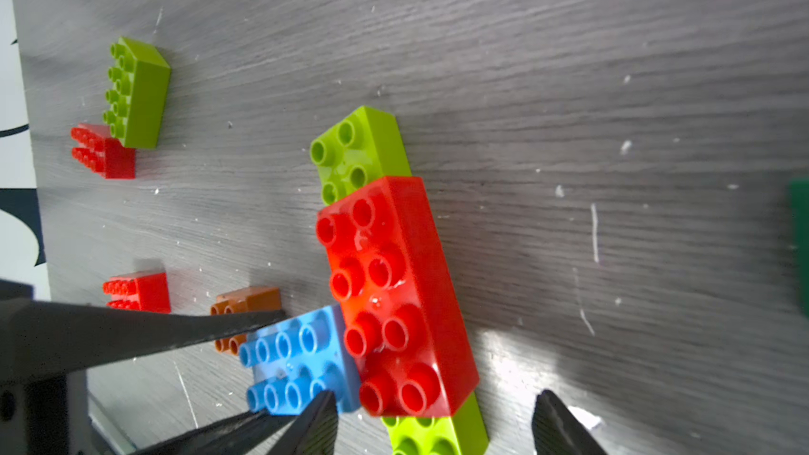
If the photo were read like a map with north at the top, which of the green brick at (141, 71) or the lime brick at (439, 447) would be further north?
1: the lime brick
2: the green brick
2: the green brick
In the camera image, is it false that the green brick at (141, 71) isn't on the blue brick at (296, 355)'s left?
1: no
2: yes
2: yes
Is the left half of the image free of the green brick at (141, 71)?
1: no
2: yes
1: no
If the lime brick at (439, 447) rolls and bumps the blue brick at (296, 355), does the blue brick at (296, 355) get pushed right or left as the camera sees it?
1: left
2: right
1: left
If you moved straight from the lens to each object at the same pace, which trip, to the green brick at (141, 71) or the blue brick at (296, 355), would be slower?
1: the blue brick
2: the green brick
2: the green brick
